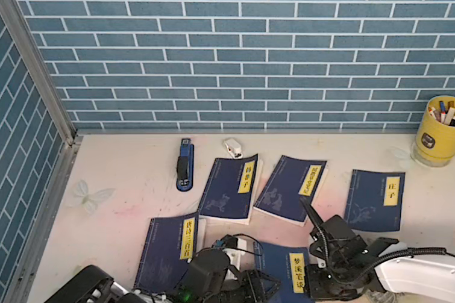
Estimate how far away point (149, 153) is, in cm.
119.0
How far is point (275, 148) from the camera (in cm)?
119.9
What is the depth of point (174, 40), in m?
1.048
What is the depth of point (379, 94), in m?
1.173
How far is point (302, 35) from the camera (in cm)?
103.7
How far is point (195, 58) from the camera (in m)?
1.085
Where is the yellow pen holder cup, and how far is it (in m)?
(442, 130), 1.068 m
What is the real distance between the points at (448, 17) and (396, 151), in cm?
35.6
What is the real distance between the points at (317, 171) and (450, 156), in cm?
34.8
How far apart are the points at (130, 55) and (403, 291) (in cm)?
81.7
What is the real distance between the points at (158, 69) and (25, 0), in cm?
31.7
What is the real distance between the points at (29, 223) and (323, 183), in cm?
73.1
